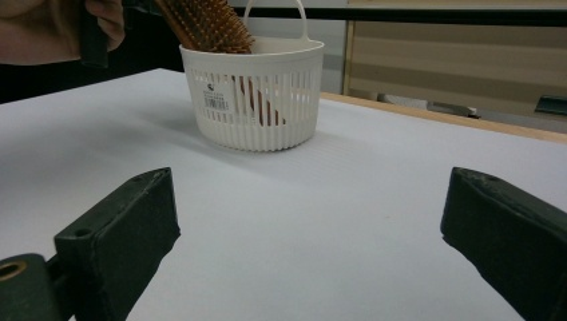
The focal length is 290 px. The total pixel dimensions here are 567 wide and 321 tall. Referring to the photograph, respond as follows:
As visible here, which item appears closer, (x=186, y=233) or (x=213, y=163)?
(x=186, y=233)

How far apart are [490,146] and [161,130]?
1.265 feet

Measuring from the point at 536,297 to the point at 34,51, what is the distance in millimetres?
411

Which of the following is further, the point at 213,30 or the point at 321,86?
the point at 321,86

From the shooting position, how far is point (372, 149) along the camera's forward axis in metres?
0.315

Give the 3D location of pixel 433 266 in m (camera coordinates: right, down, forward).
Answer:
(0.094, 0.066, 0.179)

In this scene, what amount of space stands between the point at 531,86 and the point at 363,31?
706 millimetres

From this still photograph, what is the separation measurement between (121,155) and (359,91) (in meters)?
1.389

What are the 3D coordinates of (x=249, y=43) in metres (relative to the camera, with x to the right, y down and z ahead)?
(-0.040, -0.139, 0.346)

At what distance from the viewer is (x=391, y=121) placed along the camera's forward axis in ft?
1.257

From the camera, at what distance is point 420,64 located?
128.8cm

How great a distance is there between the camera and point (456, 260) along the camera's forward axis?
183mm

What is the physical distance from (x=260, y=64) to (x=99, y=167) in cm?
19.1

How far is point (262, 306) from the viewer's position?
0.158m

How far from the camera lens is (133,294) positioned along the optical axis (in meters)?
0.069

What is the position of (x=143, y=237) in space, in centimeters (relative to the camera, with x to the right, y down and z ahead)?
(-3.5, 2.0, 7.3)

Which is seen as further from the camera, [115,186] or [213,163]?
[213,163]

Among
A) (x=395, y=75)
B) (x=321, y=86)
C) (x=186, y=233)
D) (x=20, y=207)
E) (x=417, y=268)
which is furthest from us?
(x=321, y=86)

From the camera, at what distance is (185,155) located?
0.310 metres

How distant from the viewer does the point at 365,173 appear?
0.275 m

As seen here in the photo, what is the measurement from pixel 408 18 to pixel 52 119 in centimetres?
103.0

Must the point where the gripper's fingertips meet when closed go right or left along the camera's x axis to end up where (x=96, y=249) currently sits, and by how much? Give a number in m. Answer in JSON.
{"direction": "left", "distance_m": 0.046}

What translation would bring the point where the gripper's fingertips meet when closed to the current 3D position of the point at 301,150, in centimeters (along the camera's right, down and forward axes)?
(1.1, -1.7, 20.3)

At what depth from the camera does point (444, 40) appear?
118.8 centimetres

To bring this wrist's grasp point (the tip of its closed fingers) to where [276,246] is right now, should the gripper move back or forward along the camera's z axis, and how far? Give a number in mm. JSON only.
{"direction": "forward", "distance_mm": 84}

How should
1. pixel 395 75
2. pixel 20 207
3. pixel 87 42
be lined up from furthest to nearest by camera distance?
pixel 395 75
pixel 87 42
pixel 20 207

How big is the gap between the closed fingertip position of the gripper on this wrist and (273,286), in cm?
8.9
